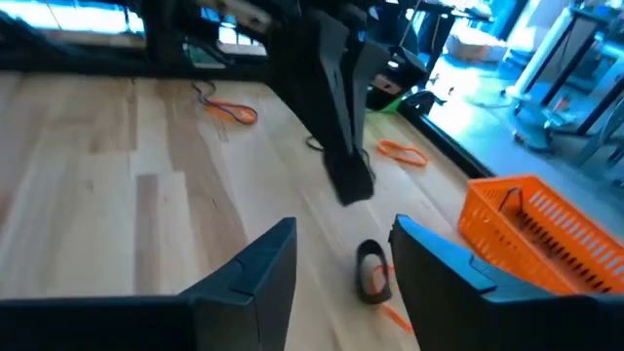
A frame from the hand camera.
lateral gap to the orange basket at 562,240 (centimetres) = 25.0 to the right
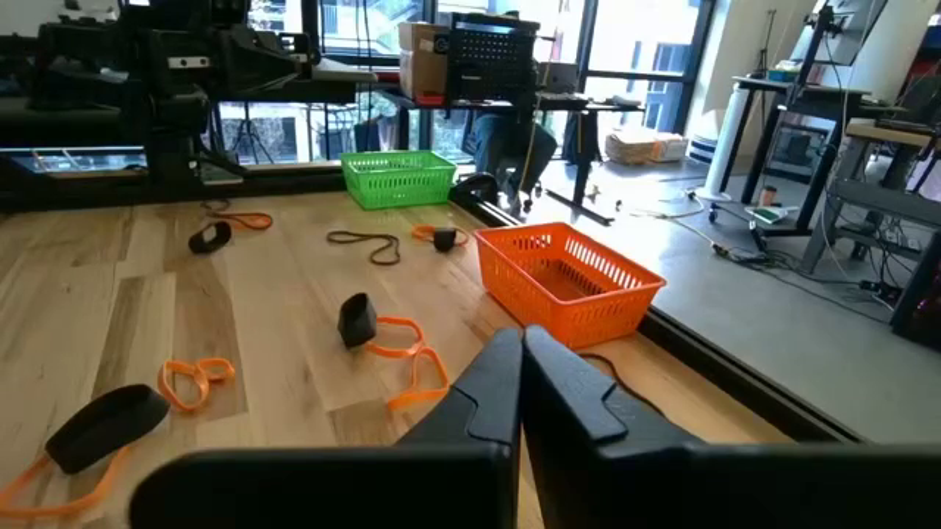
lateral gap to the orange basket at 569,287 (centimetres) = 8.0 to the right
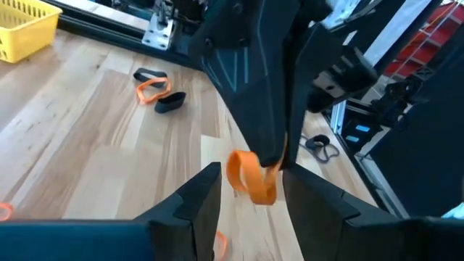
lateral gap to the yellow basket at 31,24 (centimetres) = 28.4 to the left
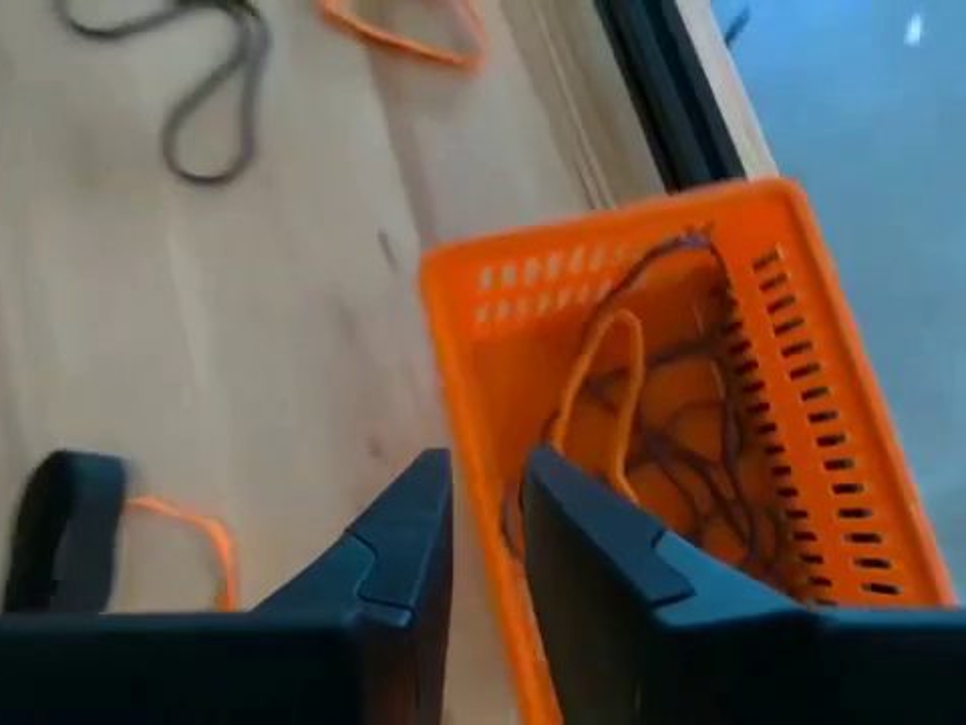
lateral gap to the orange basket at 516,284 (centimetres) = 1.4 to the right
